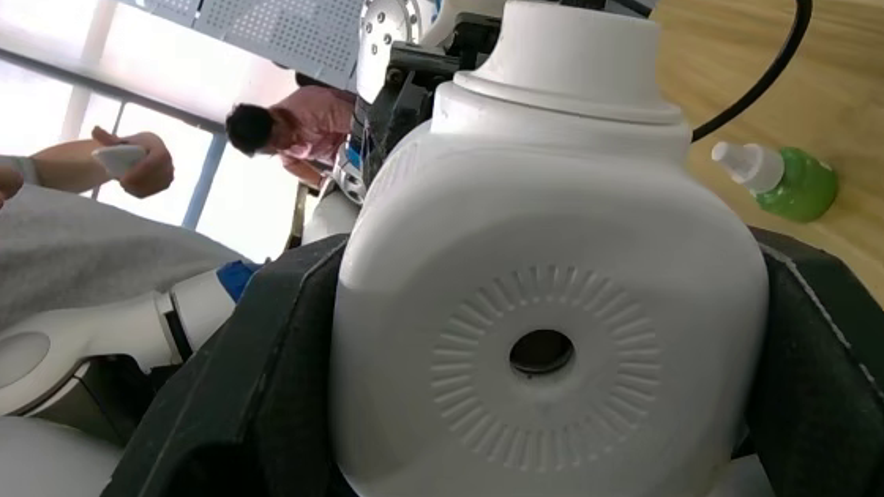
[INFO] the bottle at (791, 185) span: 77 millimetres
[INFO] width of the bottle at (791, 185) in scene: 38 millimetres
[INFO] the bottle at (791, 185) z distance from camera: 353 millimetres
